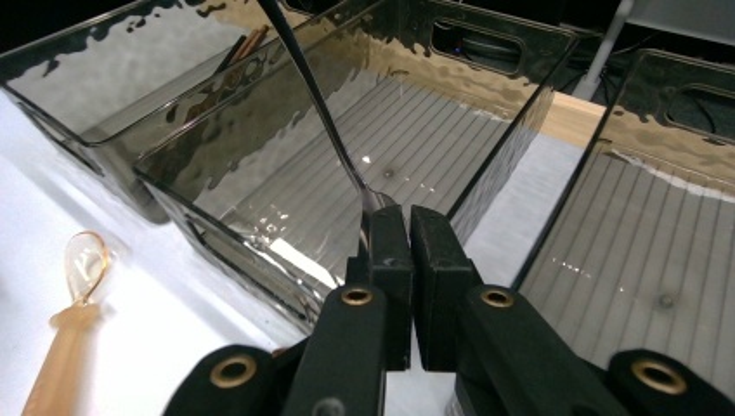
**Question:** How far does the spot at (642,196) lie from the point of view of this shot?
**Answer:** 10.3 inches

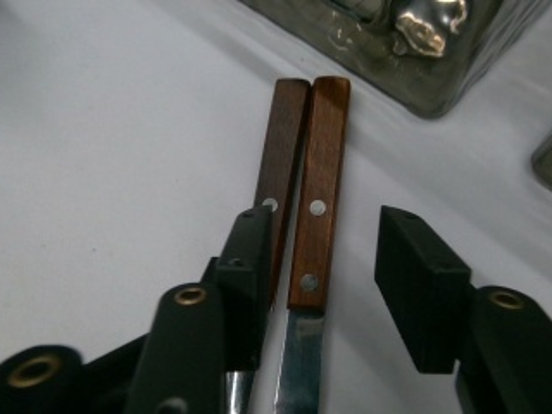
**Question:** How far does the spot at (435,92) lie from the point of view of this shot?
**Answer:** 5.6 inches

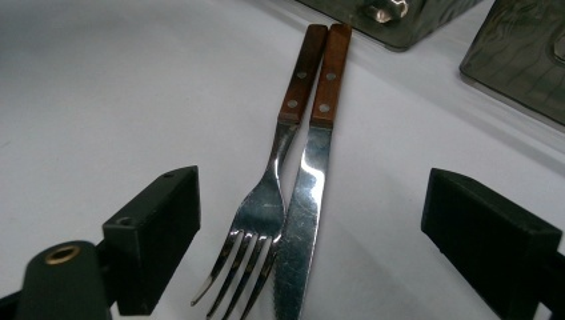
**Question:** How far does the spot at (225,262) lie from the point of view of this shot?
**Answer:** 4.8 inches

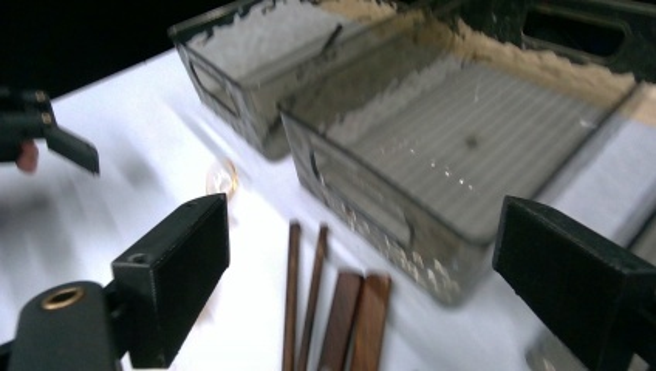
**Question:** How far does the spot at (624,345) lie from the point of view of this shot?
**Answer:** 2.5 inches

